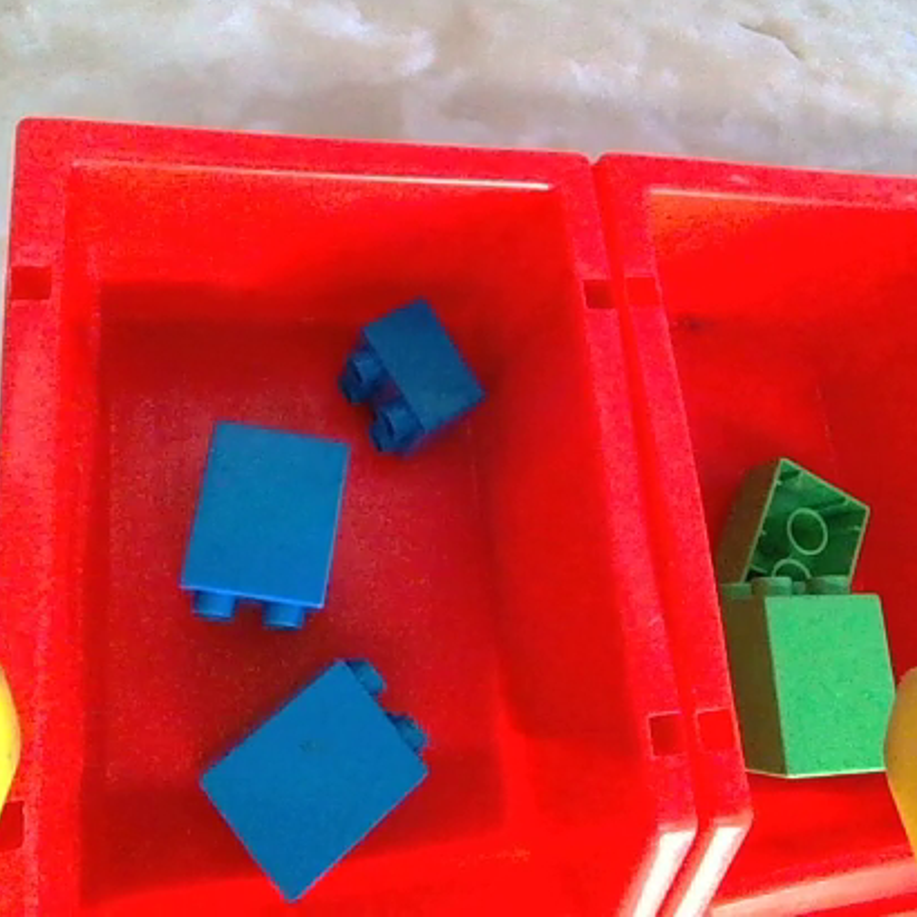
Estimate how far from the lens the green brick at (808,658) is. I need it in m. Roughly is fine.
about 0.20 m

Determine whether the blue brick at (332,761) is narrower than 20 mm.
no

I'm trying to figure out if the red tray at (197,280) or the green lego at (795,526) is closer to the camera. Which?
the red tray

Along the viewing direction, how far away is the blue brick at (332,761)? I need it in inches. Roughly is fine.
about 7 in

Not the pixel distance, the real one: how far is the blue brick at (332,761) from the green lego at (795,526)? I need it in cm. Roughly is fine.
about 15 cm

